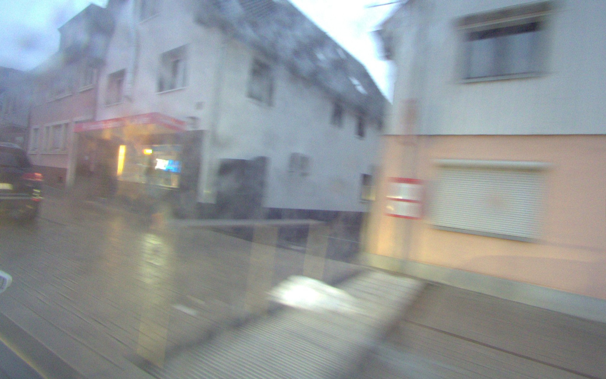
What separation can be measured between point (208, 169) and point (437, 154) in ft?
19.7

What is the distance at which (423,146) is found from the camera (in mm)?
6276

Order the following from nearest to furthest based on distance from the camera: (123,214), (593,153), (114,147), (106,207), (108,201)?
1. (593,153)
2. (123,214)
3. (106,207)
4. (108,201)
5. (114,147)

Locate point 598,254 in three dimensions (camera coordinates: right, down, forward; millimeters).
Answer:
(4572, 842, 4839)

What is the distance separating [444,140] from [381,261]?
2670mm

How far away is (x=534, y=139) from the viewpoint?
5.30m

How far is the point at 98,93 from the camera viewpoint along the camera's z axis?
44.7 feet

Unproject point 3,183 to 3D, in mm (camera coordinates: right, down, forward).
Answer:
(-6153, -279, 6364)

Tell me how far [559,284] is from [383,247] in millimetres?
2928

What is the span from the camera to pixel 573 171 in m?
5.03

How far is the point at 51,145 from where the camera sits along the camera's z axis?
18.2m

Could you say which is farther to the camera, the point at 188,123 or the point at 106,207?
the point at 106,207

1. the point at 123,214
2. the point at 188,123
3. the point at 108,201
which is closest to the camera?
the point at 188,123

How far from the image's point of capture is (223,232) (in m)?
8.89

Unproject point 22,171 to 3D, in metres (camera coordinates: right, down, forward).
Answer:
(-6.03, -0.56, 6.67)

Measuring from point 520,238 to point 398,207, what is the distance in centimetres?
208

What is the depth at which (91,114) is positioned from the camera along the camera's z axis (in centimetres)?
1438

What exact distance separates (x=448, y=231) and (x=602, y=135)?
2.68 metres

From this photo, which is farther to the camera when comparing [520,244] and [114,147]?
[114,147]

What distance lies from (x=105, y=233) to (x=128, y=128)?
442cm

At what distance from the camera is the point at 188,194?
29.7 feet

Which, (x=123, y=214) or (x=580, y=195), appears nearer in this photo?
(x=580, y=195)

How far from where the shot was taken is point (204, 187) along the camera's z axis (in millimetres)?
8790
